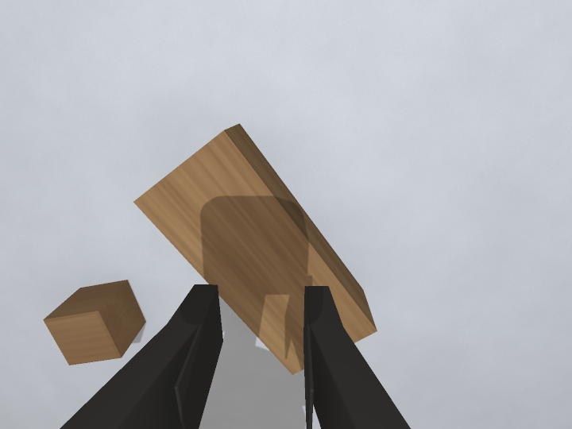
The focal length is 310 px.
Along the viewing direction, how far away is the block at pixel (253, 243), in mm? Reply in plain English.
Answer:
The camera is separated from the block at pixel (253, 243) by 132 mm.
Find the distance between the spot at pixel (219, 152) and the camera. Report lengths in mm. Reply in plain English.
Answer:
The z-distance from the camera to the spot at pixel (219, 152) is 119 mm.
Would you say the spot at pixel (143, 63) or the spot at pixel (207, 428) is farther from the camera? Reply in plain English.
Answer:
Between the spot at pixel (143, 63) and the spot at pixel (207, 428), the more distant from the lens is the spot at pixel (207, 428).
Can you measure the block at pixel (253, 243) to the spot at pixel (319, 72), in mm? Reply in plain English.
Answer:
The actual distance between the block at pixel (253, 243) and the spot at pixel (319, 72) is close to 80 mm.
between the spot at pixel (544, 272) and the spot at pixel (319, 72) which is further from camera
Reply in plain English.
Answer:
Seen from the camera, of the spot at pixel (544, 272) and the spot at pixel (319, 72) the further one is the spot at pixel (544, 272).
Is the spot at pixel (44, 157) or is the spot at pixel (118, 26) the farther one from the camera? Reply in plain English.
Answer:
Comparing the spot at pixel (118, 26) and the spot at pixel (44, 157), the more distant object is the spot at pixel (44, 157).
